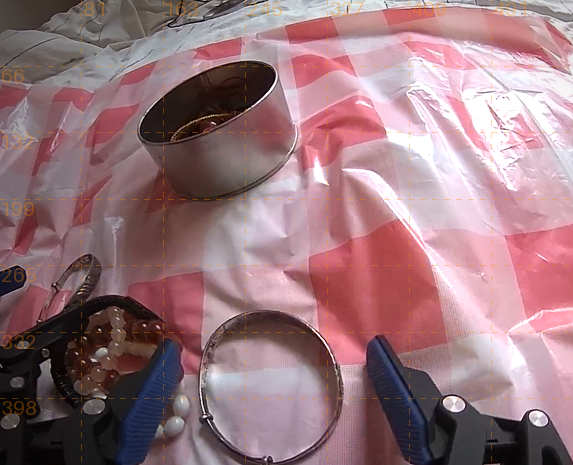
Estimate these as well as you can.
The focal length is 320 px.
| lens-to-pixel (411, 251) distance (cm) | 12.6 |
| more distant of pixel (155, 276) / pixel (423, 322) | pixel (155, 276) |
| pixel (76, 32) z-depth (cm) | 44.2 |
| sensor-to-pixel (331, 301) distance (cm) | 13.4 |
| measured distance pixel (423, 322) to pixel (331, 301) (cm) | 4.2 |
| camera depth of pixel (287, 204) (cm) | 17.3 |
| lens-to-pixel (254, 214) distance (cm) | 17.7 |
